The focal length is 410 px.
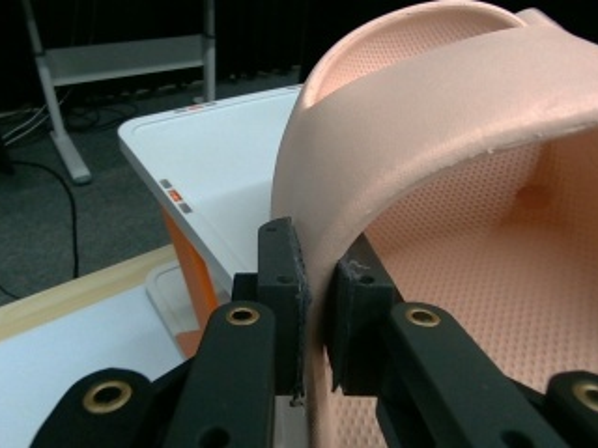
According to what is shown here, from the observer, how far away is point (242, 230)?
212 millimetres

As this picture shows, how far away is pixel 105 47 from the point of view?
1.672 meters

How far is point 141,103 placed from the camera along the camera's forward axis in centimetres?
212.1

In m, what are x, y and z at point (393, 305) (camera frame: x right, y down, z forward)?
(0.017, 0.015, 0.077)

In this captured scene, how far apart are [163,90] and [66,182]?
0.945 meters

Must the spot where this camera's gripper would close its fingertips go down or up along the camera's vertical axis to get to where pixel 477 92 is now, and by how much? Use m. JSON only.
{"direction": "up", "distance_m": 0.034}

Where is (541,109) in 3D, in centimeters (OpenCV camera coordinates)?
(4.4, -2.1, 7.6)

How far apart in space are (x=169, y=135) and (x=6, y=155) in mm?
1374

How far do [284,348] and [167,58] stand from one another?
206.6 cm

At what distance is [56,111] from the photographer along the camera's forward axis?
1648 millimetres

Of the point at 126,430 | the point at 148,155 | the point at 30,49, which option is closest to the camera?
the point at 126,430

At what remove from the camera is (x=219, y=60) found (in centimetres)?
234.0

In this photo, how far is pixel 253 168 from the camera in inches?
10.20

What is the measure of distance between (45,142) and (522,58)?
6.694 ft

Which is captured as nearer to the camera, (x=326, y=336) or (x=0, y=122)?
(x=326, y=336)

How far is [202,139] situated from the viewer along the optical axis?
0.280 meters

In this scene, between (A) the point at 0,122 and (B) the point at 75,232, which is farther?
(A) the point at 0,122

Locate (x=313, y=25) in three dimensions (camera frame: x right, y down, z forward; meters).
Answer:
(0.051, -0.764, 1.561)

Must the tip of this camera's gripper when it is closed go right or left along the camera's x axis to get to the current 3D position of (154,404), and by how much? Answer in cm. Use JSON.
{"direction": "left", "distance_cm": 2.2}

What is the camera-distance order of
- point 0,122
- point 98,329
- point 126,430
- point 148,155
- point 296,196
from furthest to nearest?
point 0,122, point 98,329, point 148,155, point 296,196, point 126,430

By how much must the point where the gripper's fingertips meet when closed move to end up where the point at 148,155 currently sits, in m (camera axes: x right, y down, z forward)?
(-0.099, -0.052, 0.142)

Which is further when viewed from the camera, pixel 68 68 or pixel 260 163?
pixel 68 68

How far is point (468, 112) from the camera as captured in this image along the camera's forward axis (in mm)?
80

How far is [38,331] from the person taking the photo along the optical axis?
33.5cm

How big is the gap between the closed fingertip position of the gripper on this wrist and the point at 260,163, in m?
0.160

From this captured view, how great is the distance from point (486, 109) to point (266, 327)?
58mm

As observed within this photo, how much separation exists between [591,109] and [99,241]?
1456mm
